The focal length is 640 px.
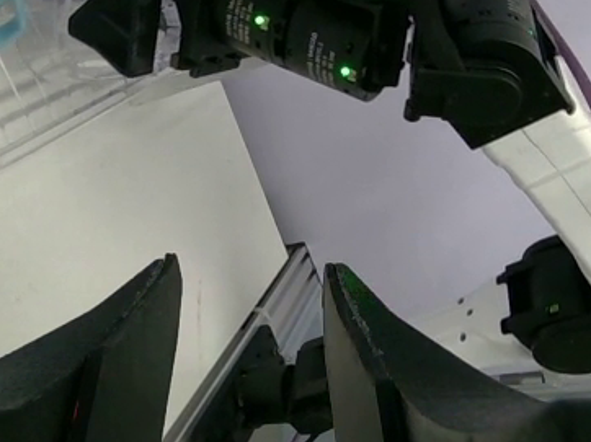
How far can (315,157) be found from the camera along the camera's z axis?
34.87 inches

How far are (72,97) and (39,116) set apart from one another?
0.156ft

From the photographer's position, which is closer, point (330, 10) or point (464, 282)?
point (330, 10)

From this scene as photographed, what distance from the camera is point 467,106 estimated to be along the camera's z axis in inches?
12.87

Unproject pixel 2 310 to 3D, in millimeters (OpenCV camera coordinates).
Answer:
(-216, 66, 465)

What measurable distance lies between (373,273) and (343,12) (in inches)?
25.57

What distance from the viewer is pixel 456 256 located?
0.891 m

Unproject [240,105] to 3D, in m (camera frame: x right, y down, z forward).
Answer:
(-0.076, -0.161, 0.882)

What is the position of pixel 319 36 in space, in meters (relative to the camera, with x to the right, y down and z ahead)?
(0.012, -0.098, 0.336)

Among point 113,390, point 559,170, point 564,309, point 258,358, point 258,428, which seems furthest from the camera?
point 258,358

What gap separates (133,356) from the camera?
0.101 metres

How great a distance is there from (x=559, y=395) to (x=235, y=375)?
44.0cm

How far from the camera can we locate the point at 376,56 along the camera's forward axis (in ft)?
1.092

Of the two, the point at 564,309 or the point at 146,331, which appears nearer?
the point at 146,331

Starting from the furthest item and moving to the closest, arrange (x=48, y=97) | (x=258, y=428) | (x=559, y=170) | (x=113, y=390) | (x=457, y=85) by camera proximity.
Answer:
(x=258, y=428), (x=48, y=97), (x=559, y=170), (x=457, y=85), (x=113, y=390)

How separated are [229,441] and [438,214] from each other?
40.5 centimetres

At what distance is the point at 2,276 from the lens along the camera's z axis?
47.0 cm

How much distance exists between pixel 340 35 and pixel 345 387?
0.258m

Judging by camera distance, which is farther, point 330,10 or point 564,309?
point 564,309

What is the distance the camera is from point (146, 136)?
65.9 centimetres

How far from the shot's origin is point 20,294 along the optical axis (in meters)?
0.483

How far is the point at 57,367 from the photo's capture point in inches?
3.27

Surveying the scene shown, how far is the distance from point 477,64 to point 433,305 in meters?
0.660
